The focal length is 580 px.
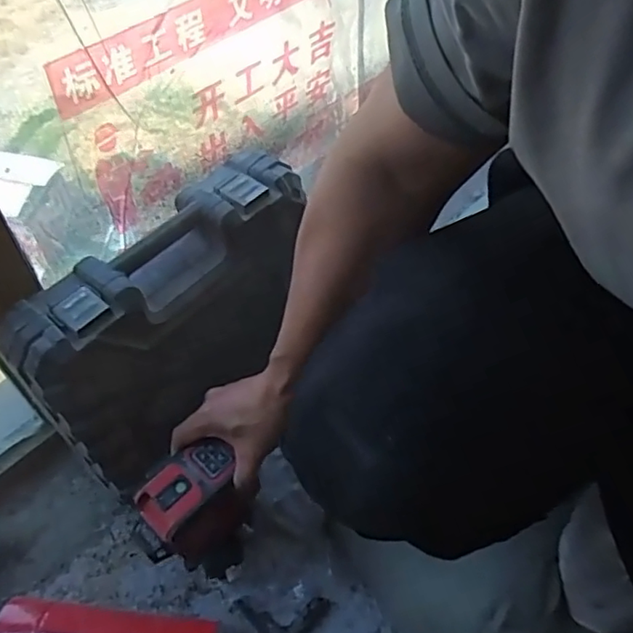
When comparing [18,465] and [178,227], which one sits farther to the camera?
[18,465]

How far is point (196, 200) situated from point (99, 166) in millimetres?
107

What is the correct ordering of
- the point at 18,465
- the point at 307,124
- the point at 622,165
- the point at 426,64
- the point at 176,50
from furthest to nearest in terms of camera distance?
the point at 307,124 → the point at 18,465 → the point at 176,50 → the point at 426,64 → the point at 622,165

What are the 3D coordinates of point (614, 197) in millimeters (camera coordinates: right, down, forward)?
(123, -49, 252)

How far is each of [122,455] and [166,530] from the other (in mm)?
139

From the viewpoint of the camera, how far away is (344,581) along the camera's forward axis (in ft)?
2.358

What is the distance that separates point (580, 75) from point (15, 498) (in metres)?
0.786

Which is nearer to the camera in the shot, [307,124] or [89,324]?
[89,324]

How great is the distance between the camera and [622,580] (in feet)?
1.937

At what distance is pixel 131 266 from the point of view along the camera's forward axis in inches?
22.78

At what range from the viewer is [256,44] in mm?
672

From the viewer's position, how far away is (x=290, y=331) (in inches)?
20.00

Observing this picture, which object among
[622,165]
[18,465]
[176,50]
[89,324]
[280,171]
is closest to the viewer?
[622,165]

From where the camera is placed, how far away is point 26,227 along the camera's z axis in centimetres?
57.9

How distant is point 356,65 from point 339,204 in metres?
0.520

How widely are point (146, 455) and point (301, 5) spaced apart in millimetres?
563

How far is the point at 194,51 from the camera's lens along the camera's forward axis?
604 millimetres

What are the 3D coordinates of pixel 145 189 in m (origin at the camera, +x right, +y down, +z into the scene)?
(-0.202, -0.150, 0.668)

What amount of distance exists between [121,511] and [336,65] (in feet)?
2.212

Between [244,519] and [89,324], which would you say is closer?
[89,324]

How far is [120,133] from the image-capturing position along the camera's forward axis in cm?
59.1

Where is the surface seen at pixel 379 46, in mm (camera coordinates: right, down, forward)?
(89, -389, 853)

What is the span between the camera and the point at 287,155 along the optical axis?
0.847 metres
